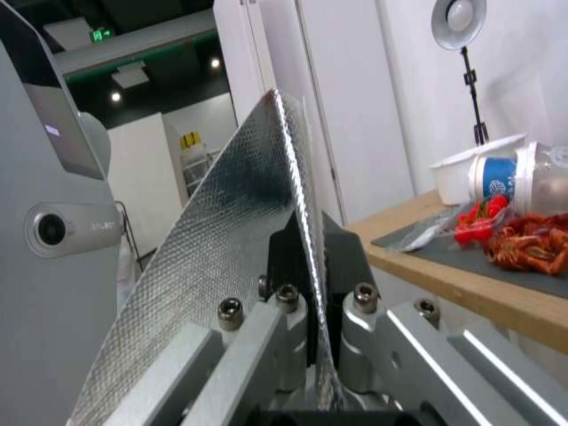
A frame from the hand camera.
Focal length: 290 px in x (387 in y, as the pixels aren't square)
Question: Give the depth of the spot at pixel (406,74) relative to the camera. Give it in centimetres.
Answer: Looks like 133.1 centimetres.

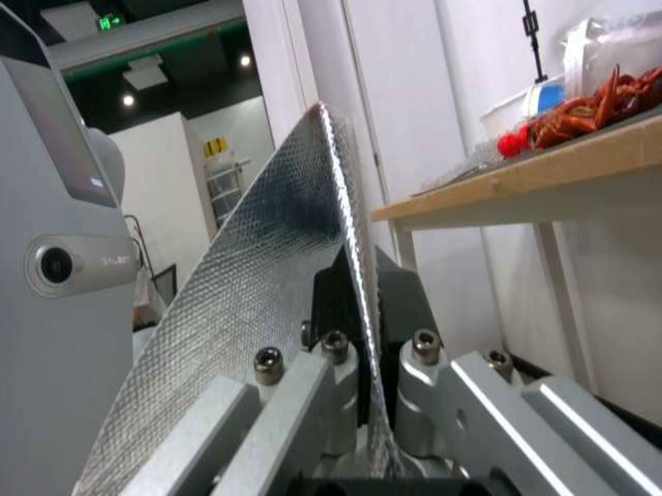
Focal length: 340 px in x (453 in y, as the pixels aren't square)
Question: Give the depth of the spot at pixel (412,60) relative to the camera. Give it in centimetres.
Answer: Looks like 138.5 centimetres.

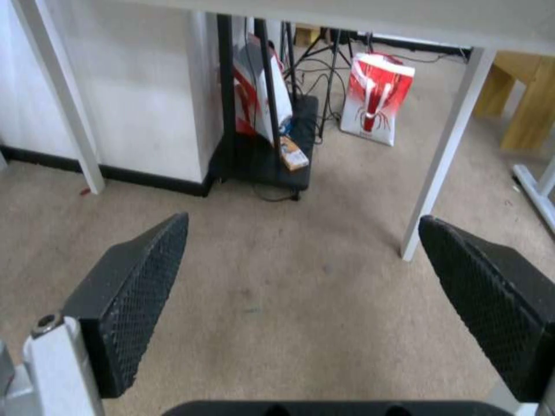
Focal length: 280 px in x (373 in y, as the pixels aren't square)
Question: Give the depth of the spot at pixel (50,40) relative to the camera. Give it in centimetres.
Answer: Looks like 83.8 centimetres.

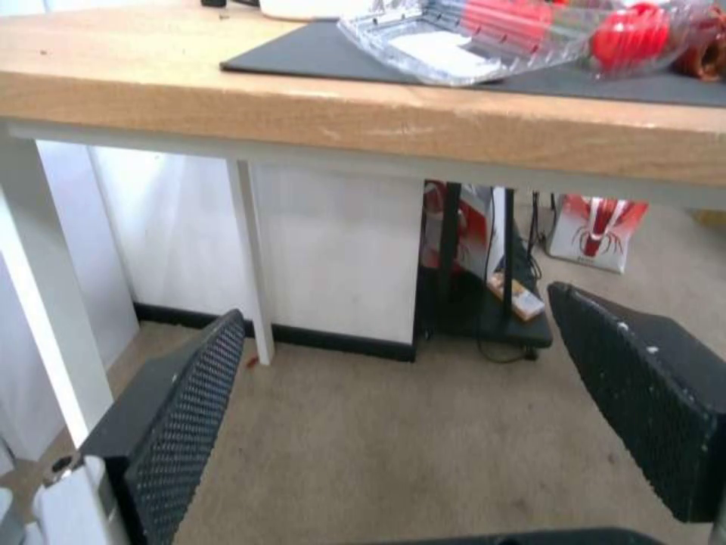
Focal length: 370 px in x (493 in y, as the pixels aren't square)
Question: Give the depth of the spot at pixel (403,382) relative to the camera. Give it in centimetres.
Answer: Looks like 104.5 centimetres.

